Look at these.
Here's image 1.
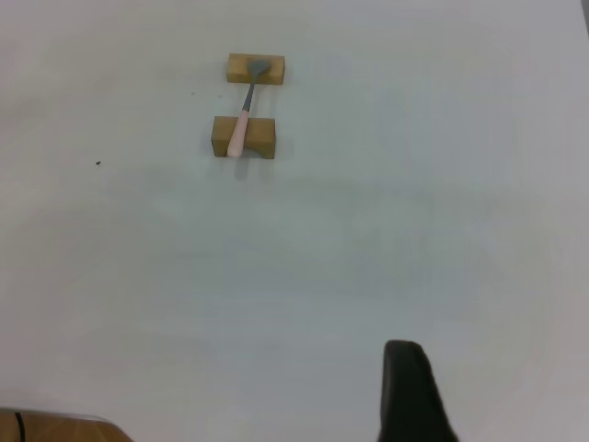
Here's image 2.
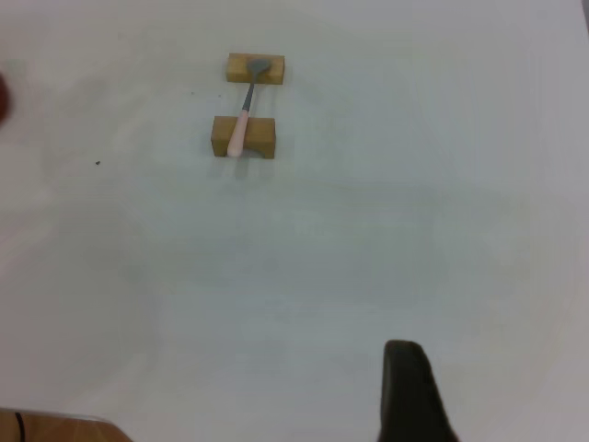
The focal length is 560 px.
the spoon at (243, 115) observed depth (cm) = 54.8
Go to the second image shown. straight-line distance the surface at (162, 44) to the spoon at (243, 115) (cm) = 16.6
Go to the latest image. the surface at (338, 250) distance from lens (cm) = 51.6
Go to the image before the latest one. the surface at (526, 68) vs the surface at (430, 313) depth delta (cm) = 13.5
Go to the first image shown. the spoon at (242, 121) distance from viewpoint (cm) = 54.3
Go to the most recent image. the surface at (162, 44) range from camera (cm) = 63.9
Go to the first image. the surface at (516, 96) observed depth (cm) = 60.2
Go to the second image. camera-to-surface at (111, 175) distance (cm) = 55.4
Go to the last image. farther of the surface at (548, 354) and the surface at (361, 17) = surface at (361, 17)
